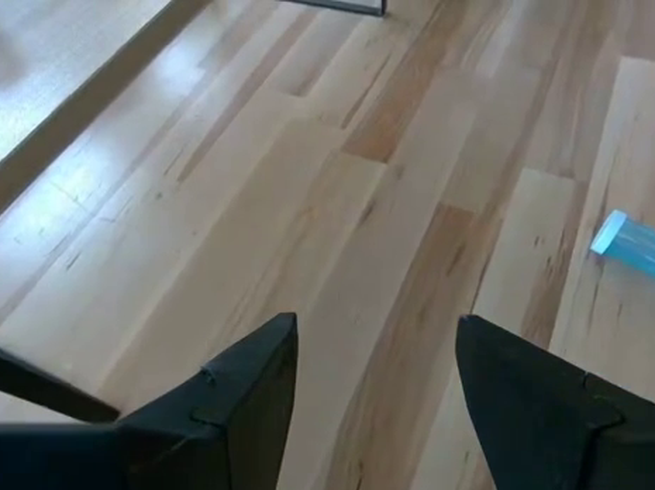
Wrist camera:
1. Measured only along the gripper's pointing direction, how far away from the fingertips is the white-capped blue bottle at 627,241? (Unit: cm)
approximately 14.9 centimeters
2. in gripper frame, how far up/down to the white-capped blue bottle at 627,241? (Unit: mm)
24 millimeters down
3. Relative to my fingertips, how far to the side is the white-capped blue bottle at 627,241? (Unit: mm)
150 millimeters right
